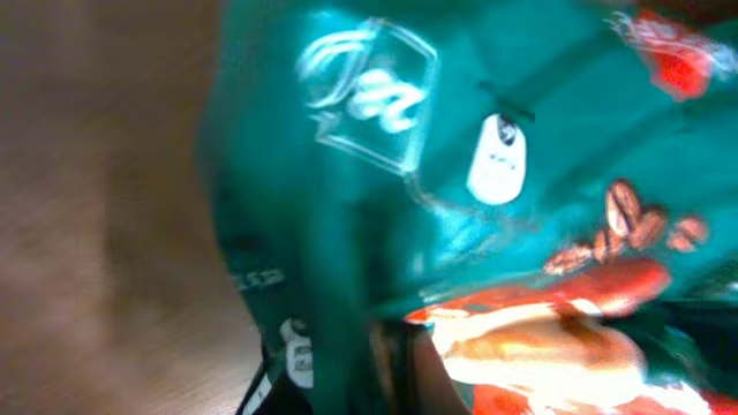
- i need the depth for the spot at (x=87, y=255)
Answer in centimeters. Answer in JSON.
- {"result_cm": 16.6}
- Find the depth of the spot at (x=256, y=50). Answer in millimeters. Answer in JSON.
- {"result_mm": 135}
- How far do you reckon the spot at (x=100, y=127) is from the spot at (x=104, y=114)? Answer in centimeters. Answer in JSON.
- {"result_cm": 0.6}
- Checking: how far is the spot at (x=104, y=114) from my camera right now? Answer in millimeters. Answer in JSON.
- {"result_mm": 147}
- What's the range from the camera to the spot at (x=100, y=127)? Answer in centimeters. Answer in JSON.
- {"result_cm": 14.8}
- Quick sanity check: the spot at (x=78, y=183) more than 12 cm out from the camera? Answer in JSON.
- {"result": true}
